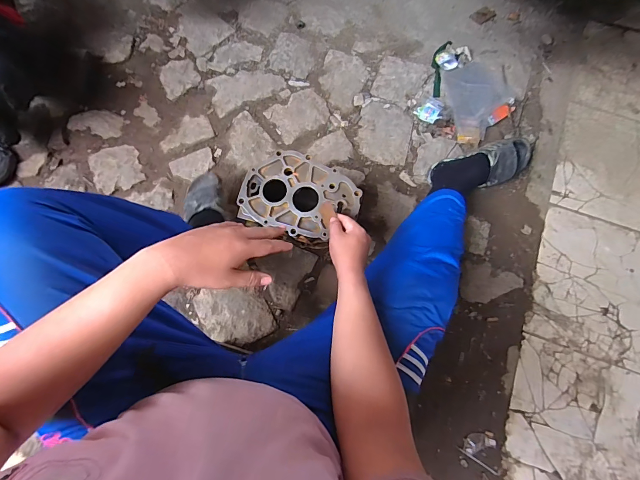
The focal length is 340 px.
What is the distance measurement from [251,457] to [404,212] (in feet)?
2.802

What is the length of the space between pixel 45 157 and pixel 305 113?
0.897 m

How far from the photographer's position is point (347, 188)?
780mm

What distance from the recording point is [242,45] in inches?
49.96

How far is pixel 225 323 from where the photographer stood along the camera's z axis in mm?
925

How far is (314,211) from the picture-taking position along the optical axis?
2.582 ft

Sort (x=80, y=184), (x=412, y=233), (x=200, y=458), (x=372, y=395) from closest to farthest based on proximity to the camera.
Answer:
(x=200, y=458) → (x=372, y=395) → (x=412, y=233) → (x=80, y=184)

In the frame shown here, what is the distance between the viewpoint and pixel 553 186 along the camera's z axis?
1.043 metres

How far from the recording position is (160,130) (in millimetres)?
1186

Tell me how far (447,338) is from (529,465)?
333 millimetres

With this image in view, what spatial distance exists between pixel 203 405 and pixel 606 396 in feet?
3.314

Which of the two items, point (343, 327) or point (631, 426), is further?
point (631, 426)

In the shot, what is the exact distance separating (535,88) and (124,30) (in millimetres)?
1522

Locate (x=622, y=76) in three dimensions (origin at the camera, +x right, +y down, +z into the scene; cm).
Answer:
(101.1, -54.7, 114.3)

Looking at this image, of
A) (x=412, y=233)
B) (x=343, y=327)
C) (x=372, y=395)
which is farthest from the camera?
(x=412, y=233)

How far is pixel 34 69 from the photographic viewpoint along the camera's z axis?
1171 millimetres

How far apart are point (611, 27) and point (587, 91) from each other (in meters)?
0.285

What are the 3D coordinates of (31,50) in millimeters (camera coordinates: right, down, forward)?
(-963, -633, 1141)

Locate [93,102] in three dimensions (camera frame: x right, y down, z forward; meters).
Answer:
(-0.806, -0.492, 1.222)

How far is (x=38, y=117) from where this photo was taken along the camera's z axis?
1.176m

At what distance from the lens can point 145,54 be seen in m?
1.281

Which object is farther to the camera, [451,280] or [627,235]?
[627,235]

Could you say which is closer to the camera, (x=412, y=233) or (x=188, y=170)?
(x=412, y=233)
